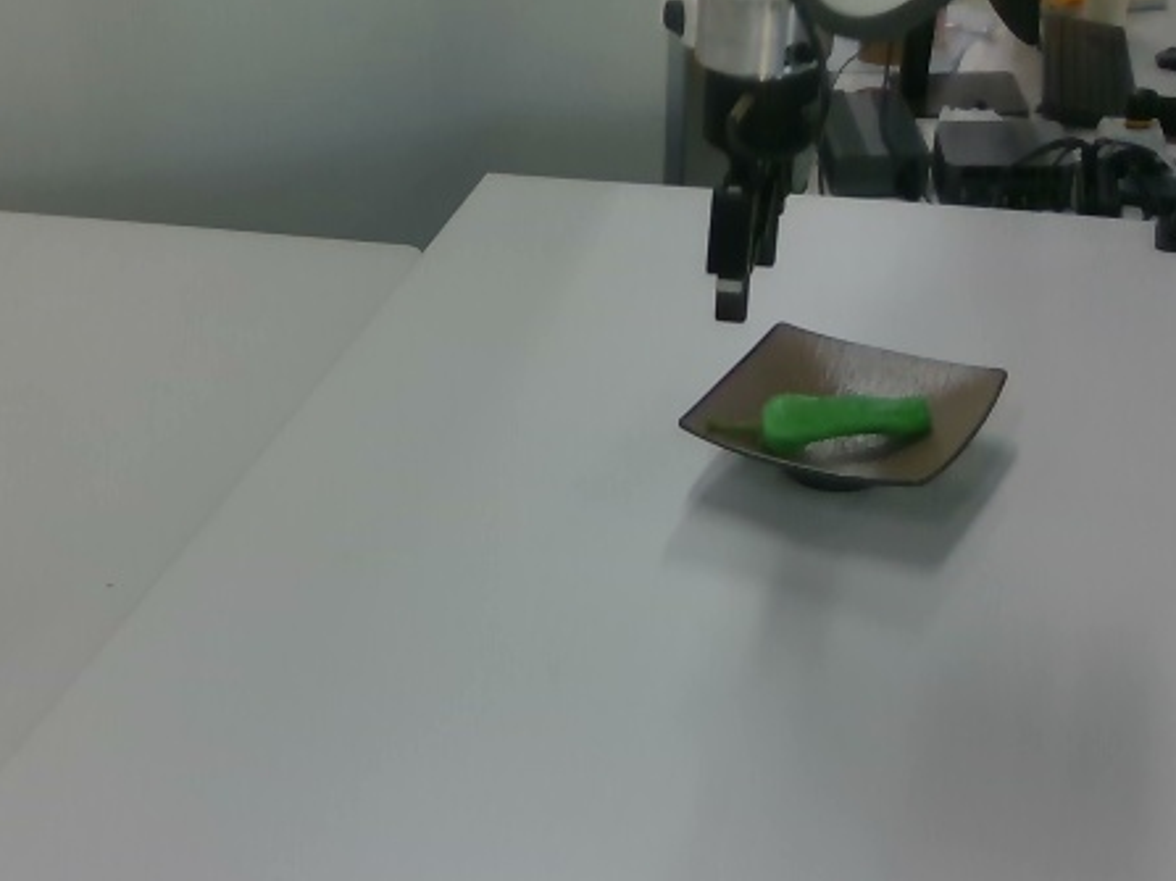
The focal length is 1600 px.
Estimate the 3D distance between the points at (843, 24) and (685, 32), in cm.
19.0
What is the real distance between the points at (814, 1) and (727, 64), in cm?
12.9
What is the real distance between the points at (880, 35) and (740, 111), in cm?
15.0
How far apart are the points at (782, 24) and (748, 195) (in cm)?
10.7
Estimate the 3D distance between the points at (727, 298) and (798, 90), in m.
0.143
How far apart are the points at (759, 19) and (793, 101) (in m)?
0.063
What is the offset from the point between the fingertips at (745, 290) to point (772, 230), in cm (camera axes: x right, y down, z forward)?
2.2, -4.6, 1.1
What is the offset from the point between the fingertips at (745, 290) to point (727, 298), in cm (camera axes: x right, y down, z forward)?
-2.4, 1.6, -5.3
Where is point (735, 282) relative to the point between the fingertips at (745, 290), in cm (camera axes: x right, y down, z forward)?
-2.1, 0.7, -6.2
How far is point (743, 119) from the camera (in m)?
1.051
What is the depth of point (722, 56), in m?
1.030
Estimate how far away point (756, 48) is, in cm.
101.4
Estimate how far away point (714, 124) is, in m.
1.070
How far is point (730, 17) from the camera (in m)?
1.011
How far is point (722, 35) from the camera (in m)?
1.022
